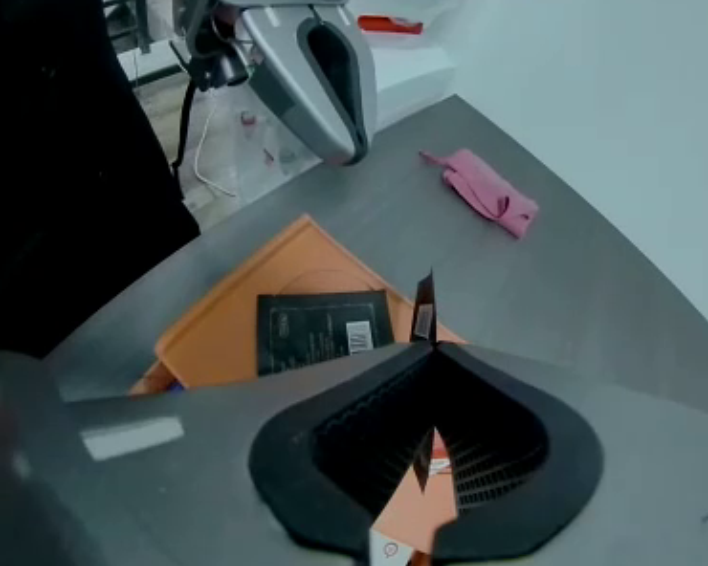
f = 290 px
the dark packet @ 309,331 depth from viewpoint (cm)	20.3
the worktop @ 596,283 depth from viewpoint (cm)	35.7
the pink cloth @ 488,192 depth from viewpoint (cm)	35.7
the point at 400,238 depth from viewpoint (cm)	33.0
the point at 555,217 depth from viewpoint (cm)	39.9
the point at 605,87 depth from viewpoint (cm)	28.3
